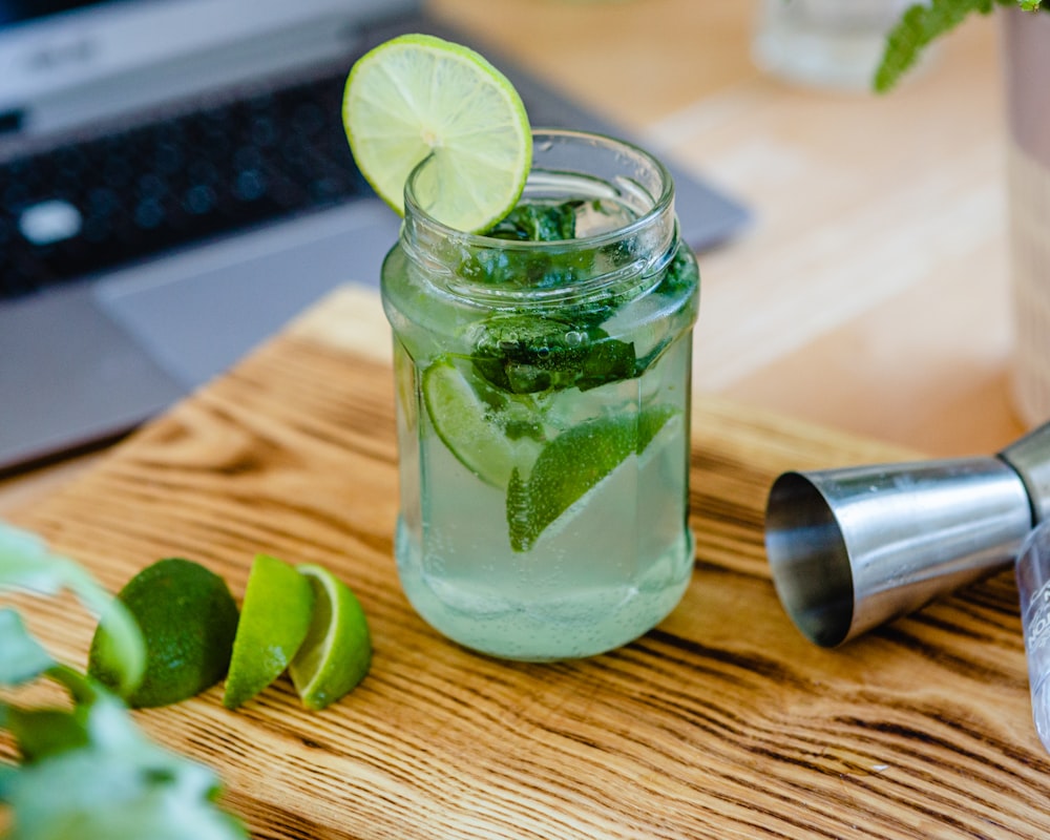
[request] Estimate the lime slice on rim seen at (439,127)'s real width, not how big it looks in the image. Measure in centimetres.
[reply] 4.7 cm, roughly.
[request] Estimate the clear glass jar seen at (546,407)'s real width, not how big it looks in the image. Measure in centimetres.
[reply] 6.6 cm, roughly.
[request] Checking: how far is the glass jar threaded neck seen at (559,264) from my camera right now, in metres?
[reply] 0.430 m or so.
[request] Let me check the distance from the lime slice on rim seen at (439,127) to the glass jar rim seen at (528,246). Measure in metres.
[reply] Around 0.041 m.
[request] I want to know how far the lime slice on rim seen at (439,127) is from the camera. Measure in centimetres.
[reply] It's roughly 44.5 cm from the lens.
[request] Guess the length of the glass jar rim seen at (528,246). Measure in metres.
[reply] It's 0.060 m long.
